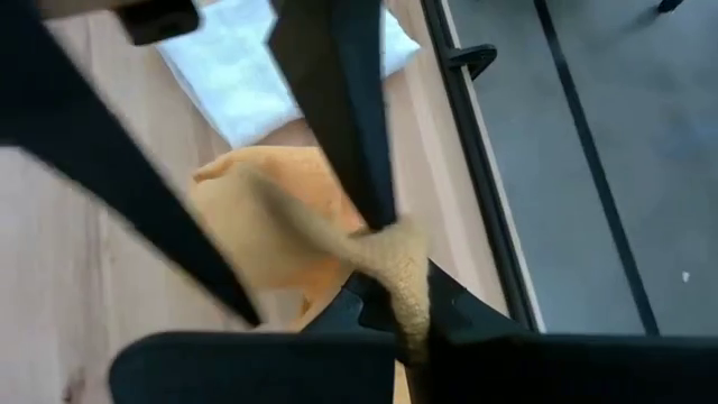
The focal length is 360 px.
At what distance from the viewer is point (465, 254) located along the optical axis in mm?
433

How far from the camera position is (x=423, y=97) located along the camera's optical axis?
1.538ft

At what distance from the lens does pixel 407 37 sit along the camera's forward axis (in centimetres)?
46.2

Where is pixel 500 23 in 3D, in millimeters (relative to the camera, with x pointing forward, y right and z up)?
(1542, 605, 768)

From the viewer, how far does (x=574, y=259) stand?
1402 millimetres

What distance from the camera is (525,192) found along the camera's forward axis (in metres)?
1.405

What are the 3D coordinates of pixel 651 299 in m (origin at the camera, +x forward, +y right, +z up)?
(1.455, 1.180, -0.387)

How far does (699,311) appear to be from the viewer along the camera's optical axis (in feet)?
4.941

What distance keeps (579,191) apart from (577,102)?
40.9 centimetres

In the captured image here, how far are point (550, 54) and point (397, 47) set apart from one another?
4.787 ft

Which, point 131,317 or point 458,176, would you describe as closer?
point 131,317

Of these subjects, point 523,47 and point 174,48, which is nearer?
point 174,48

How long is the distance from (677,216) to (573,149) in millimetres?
584

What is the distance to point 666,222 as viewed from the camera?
1.568 m

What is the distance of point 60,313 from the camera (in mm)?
318

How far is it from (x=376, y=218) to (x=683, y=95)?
7.765 feet
